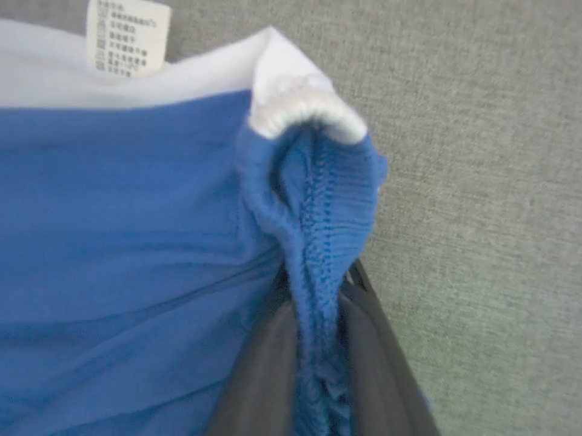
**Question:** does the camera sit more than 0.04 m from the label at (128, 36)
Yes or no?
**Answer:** yes

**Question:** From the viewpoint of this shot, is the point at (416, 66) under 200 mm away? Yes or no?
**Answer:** yes

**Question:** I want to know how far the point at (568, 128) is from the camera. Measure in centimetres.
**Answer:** 8.6 cm

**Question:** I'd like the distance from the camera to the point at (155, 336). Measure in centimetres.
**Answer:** 9.5 cm

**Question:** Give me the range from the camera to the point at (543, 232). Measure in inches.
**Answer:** 3.4 in

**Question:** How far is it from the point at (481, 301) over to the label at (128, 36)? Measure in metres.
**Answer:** 0.142 m

